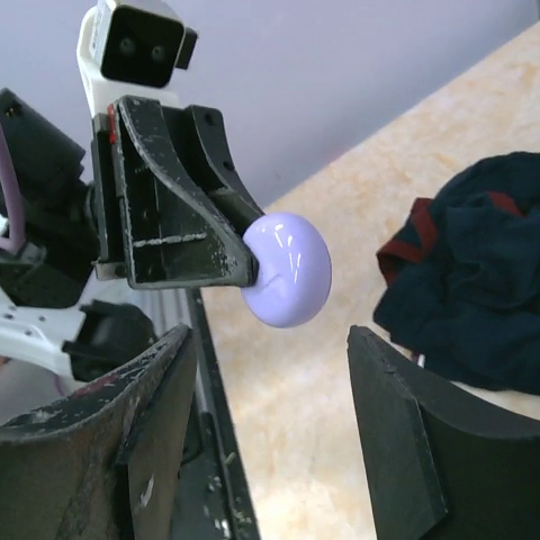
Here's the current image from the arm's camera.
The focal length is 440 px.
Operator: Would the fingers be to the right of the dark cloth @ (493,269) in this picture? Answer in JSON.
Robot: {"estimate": false}
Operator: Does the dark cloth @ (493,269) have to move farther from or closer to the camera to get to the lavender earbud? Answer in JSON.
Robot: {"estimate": "closer"}
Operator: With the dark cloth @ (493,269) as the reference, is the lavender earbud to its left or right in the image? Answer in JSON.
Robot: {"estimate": "left"}
